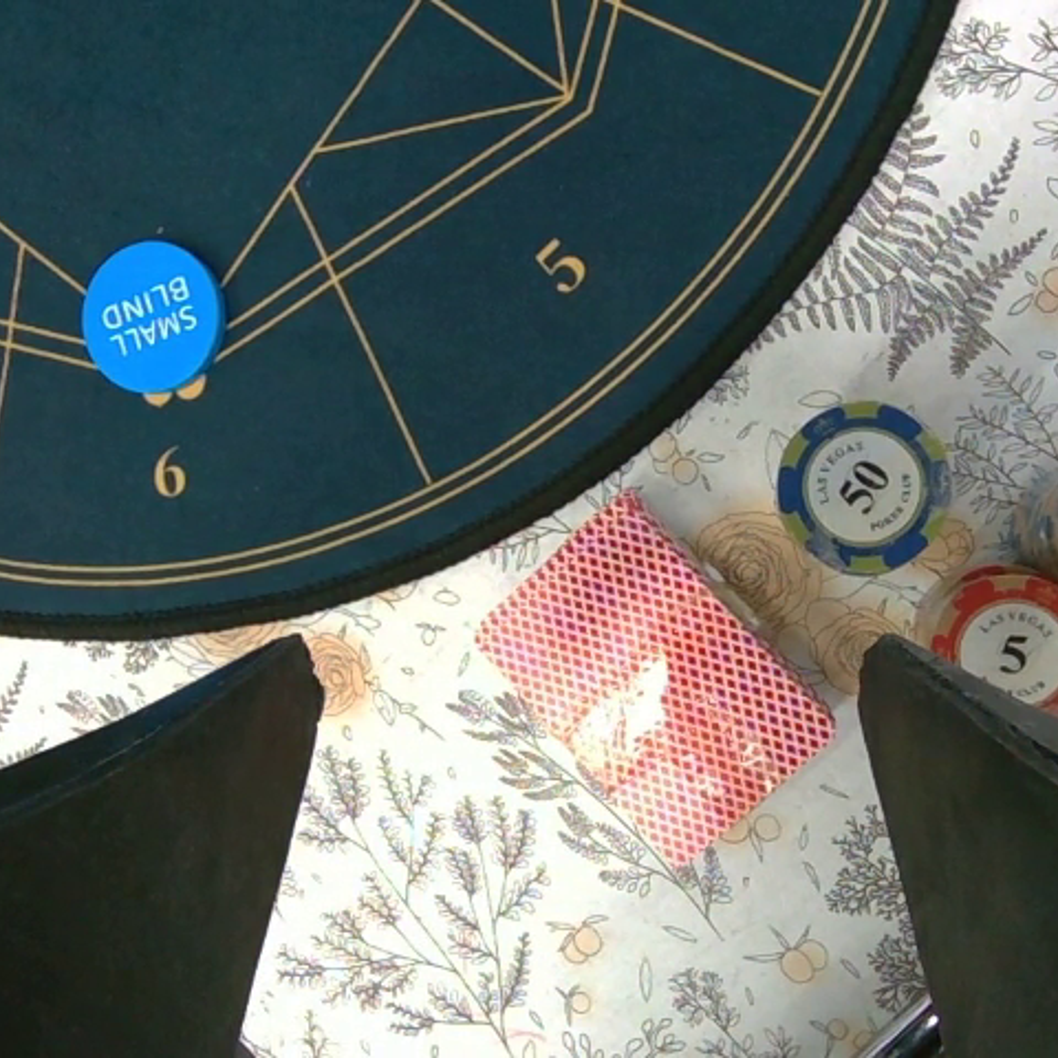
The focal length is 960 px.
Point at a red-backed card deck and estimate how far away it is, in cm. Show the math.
Location: (688, 721)
Endpoints: (547, 563), (759, 801)
Size in pixels = sqrt((759 - 547)**2 + (801 - 563)**2) = 319 px
Actual size ~ 9.2 cm
Distance = focal length * actual size / size in pixels = 960 * 9.2 / 319 = 27.7 cm
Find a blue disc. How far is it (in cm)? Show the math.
Location: (150, 303)
Endpoints: (153, 241), (153, 393)
Size in pixels = 393 - 241 = 152 px
Actual size ~ 5.0 cm
Distance = focal length * actual size / size in pixels = 960 * 5.0 / 152 = 31.6 cm
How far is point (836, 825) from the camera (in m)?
0.291
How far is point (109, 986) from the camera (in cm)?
8.6
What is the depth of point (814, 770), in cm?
29.2
